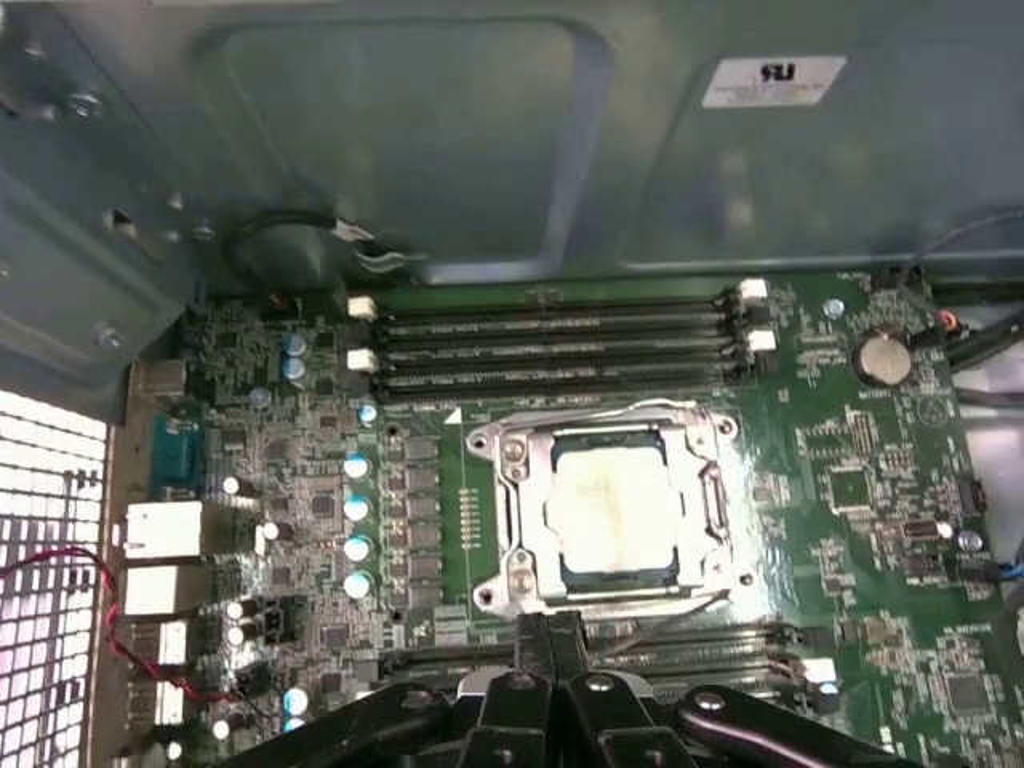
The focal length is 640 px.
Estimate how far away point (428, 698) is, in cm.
10.3
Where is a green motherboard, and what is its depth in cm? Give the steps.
Location: (506, 440)
Opposite edges: (247, 520), (983, 520)
Size in pixels = 983 - 247 = 736 px
True size: about 27.6 cm
Distance = focal length * true size / size in pixels = 640 * 27.6 / 736 = 24.0 cm
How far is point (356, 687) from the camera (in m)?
0.218
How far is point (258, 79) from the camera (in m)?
0.143
